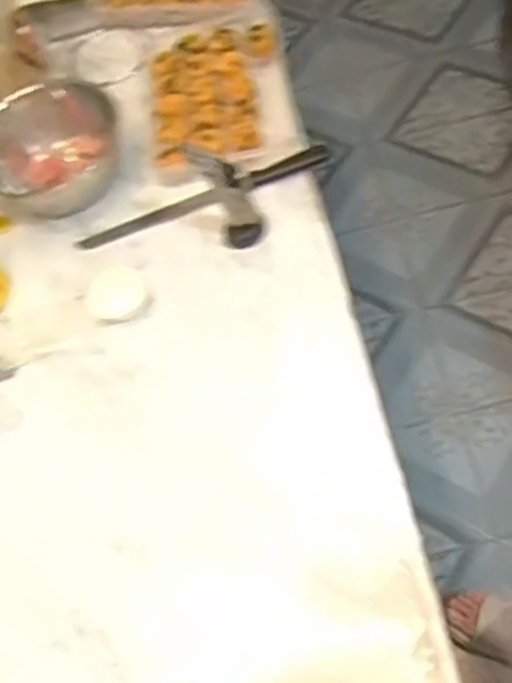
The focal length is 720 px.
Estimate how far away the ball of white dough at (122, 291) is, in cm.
90.5
